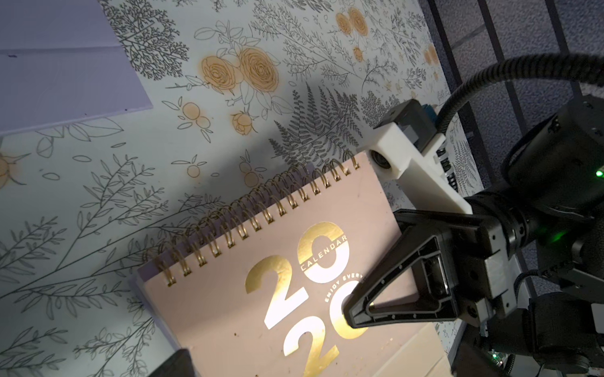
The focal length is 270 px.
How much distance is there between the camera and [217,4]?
244 mm

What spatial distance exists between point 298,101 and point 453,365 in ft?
1.211

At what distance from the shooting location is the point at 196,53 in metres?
0.219

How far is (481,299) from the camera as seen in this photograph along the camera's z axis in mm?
169

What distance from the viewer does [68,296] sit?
0.140 meters

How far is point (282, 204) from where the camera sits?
16.3 cm

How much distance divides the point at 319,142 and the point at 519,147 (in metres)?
0.175

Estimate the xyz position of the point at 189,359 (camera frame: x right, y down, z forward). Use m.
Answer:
(-0.040, 0.057, 0.096)

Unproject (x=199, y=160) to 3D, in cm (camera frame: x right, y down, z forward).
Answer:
(-7.2, -1.8, 19.9)

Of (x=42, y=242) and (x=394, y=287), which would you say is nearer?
(x=42, y=242)

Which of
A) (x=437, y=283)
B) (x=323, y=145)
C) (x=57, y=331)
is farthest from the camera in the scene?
(x=323, y=145)

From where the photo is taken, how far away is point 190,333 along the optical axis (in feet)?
0.464

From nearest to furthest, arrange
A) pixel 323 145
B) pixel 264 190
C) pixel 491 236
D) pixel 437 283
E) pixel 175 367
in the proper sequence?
pixel 175 367 → pixel 491 236 → pixel 437 283 → pixel 264 190 → pixel 323 145

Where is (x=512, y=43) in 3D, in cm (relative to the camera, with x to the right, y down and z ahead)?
(42.5, -27.3, 52.9)

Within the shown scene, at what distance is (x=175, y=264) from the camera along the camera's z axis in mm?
141

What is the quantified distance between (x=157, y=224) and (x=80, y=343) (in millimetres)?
65

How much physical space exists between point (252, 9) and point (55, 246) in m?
0.235

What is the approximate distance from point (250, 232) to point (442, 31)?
2.218 feet

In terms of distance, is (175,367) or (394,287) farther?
(394,287)

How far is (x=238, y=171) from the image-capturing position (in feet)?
0.707

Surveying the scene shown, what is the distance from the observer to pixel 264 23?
274 millimetres

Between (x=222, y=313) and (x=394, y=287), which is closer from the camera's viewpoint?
(x=222, y=313)

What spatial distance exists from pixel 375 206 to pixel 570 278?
0.173m
